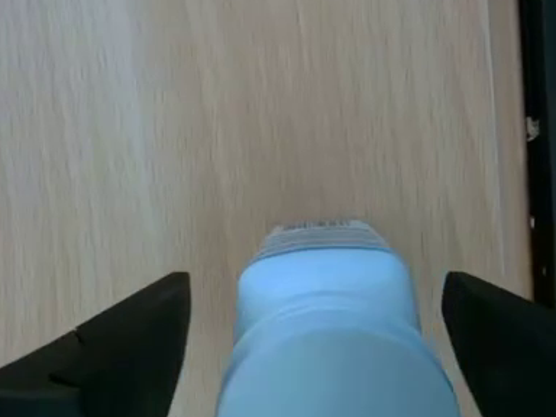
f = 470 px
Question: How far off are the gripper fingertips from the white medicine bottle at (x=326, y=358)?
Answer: 3.8 centimeters

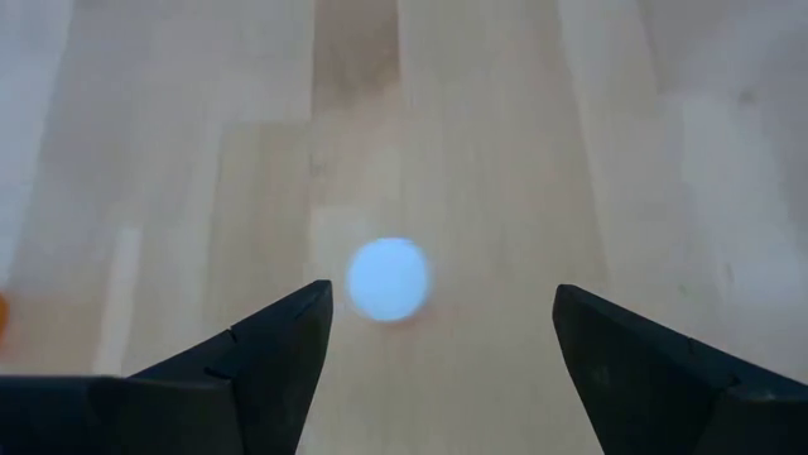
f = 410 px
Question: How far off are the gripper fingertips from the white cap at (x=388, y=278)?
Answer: 2.4 centimeters

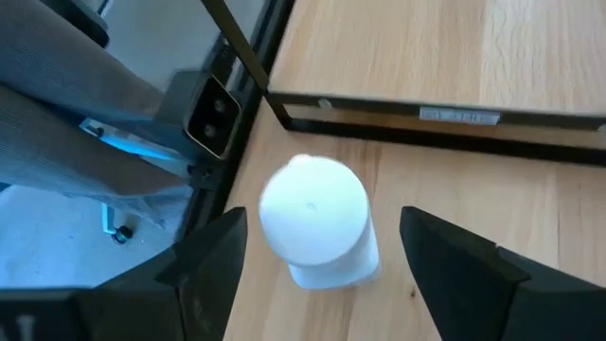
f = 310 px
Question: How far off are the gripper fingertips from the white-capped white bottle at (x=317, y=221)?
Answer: 1.1 centimeters

